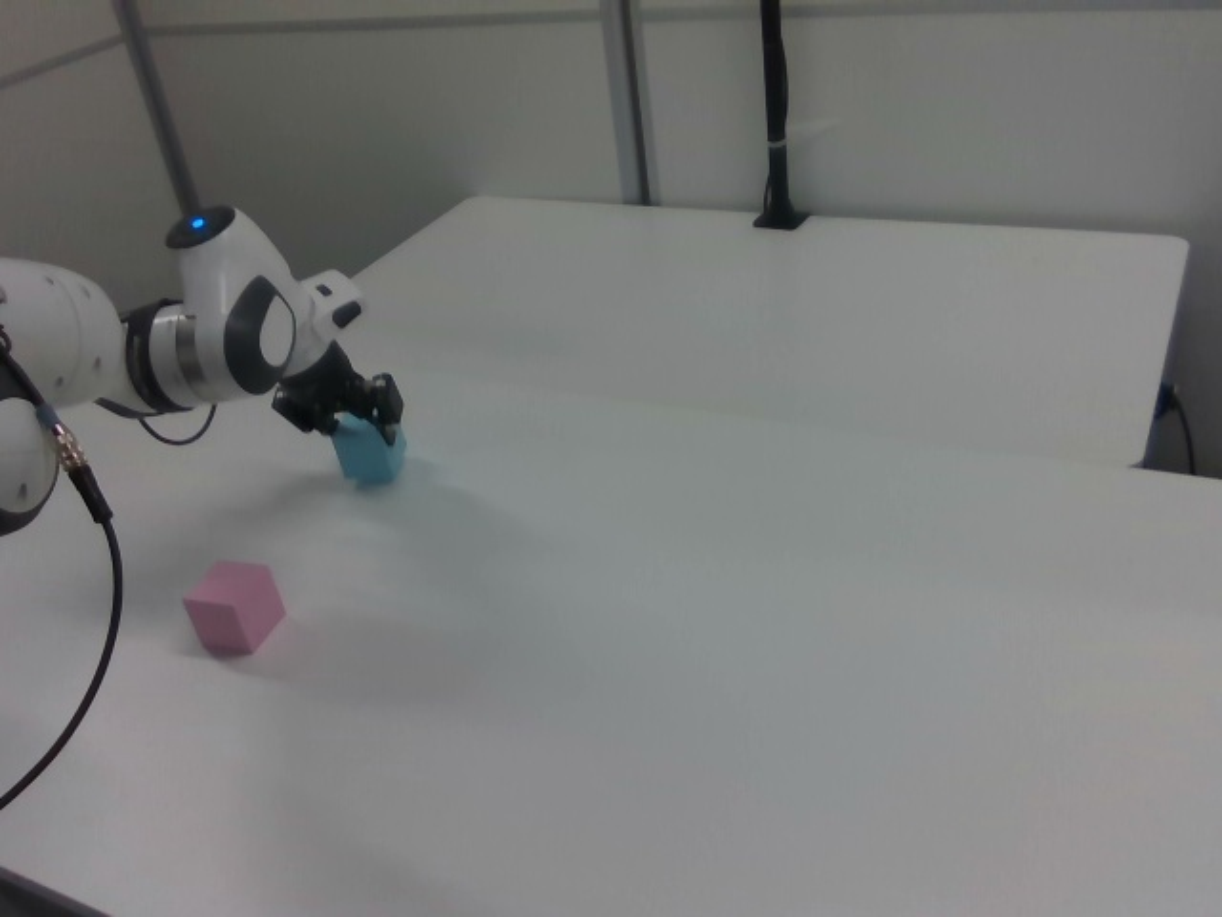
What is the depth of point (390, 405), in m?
1.26
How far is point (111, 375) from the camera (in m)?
0.86
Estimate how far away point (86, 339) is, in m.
0.82
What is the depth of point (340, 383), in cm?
122.7
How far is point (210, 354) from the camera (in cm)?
102.9
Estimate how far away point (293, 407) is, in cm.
128.6
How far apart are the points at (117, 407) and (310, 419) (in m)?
0.27
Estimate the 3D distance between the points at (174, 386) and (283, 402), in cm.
23.3
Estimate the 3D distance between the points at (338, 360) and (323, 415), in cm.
8.9
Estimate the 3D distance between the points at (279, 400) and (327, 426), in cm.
6.1
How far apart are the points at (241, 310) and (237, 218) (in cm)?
9.2
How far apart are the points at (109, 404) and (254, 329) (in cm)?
15.8
